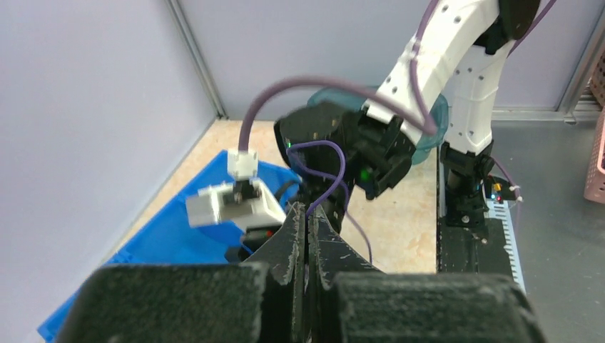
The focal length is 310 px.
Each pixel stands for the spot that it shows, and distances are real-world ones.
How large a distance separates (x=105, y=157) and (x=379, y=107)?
0.673 meters

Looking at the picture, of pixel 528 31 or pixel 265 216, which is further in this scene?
pixel 528 31

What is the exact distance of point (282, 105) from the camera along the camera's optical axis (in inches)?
39.97

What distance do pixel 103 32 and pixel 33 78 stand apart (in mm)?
190

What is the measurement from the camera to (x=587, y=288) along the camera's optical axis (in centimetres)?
48.4

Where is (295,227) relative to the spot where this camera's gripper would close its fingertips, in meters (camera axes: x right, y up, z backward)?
(-0.004, 0.000, 0.040)

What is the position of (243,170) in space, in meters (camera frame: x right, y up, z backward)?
(-0.048, 0.001, -0.233)

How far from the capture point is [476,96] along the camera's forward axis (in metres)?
0.459

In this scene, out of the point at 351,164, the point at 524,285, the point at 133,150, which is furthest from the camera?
the point at 133,150

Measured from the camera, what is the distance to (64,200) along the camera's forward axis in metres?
0.642

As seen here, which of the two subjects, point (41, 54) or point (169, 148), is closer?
point (41, 54)

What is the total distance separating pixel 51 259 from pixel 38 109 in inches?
11.86

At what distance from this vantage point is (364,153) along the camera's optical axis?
0.308m

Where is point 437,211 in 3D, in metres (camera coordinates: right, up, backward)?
(0.271, -0.084, -0.641)

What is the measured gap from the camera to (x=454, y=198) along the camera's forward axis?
25.00 inches

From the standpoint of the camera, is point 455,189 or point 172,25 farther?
point 172,25

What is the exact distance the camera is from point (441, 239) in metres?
0.592

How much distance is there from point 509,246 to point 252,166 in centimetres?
53.4

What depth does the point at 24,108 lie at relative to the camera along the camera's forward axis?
0.564 metres

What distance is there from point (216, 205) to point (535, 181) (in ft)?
2.282

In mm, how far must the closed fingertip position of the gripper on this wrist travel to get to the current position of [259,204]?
102

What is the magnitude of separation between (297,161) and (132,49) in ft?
2.337

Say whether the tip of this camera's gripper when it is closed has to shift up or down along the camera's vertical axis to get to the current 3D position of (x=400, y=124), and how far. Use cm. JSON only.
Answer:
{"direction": "up", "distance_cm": 6.9}

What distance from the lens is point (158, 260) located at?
63.4cm

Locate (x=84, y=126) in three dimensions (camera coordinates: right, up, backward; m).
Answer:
(-0.489, 0.099, -0.668)

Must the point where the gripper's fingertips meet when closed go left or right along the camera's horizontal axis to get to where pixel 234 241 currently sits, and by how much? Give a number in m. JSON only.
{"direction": "left", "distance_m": 0.150}

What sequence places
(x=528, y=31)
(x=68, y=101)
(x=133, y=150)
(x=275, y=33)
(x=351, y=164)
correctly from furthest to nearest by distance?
(x=275, y=33)
(x=133, y=150)
(x=68, y=101)
(x=528, y=31)
(x=351, y=164)
